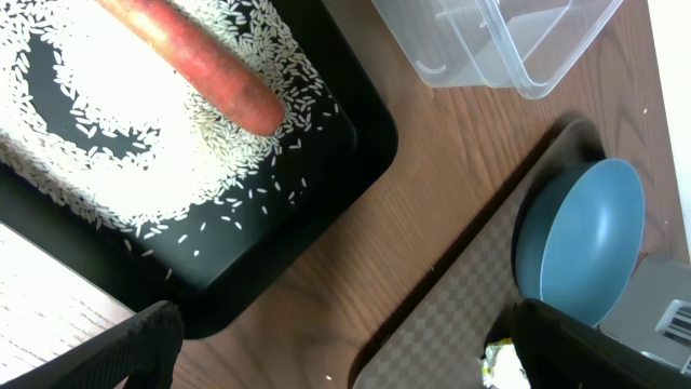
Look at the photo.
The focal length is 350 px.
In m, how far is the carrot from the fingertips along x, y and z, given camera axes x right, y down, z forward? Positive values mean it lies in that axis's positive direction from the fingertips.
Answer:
[-0.063, -0.093, 0.095]
